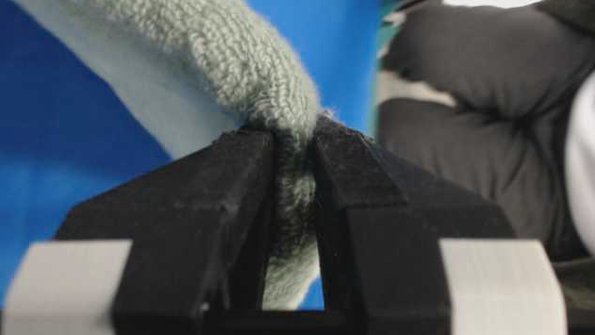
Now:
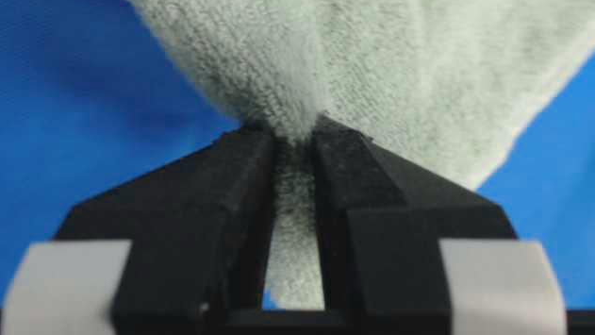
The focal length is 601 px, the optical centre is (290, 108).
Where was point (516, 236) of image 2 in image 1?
on the gripper
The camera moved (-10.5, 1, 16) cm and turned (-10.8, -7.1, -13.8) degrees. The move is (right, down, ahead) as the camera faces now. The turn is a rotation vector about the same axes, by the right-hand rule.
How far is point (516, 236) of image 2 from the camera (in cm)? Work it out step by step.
Same point in image 1: it moves with the camera, so can't triangulate
Depth ≈ 9.8 cm
